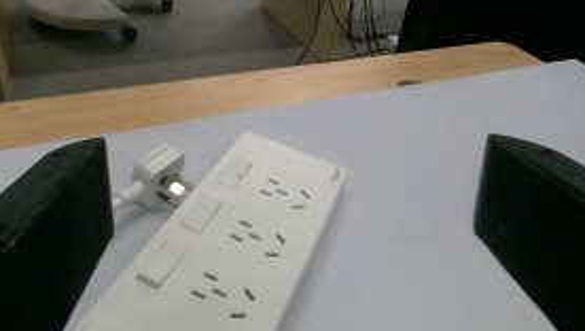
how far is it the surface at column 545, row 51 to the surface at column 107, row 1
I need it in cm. 154.8 cm
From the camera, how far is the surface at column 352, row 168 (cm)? 38.3 cm
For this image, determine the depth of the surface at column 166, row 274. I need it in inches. 9.6 in
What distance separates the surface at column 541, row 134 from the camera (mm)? 478 mm
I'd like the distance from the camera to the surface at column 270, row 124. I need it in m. 0.411 m
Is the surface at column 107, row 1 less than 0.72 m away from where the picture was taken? no
